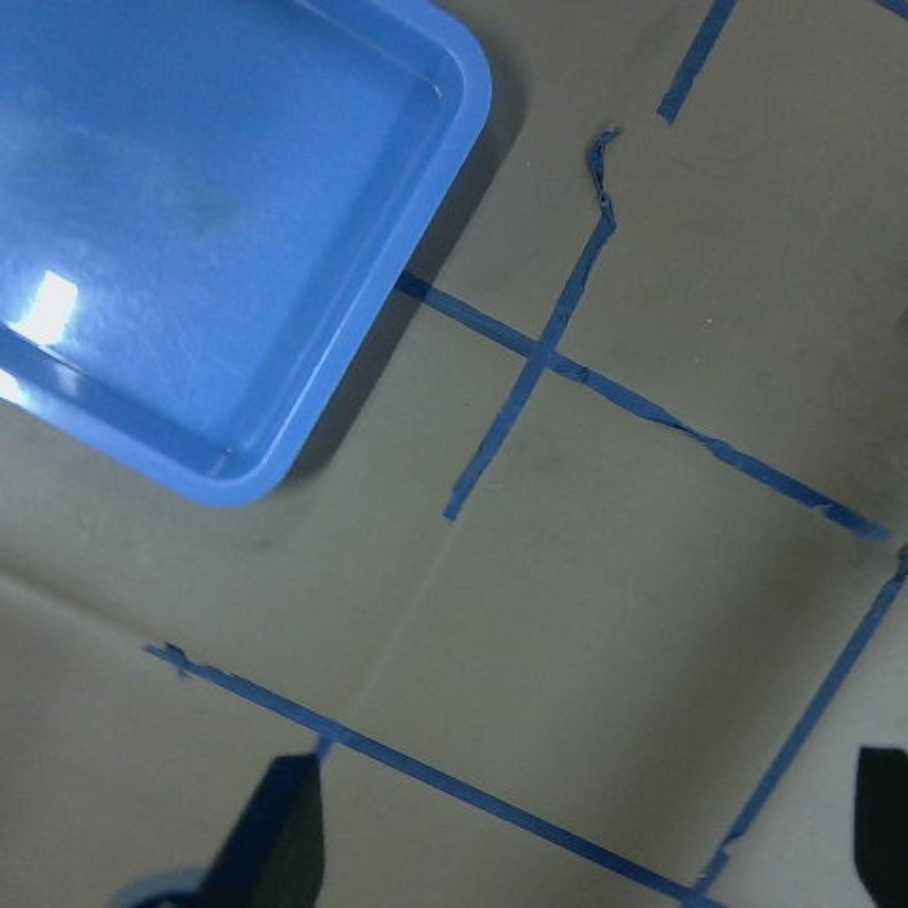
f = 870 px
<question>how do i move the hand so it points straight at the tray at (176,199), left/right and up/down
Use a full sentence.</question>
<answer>Move 185 millimetres to the left and 160 millimetres up to align with the tray.</answer>
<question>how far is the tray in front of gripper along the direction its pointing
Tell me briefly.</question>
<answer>297 millimetres from the fingertips.</answer>
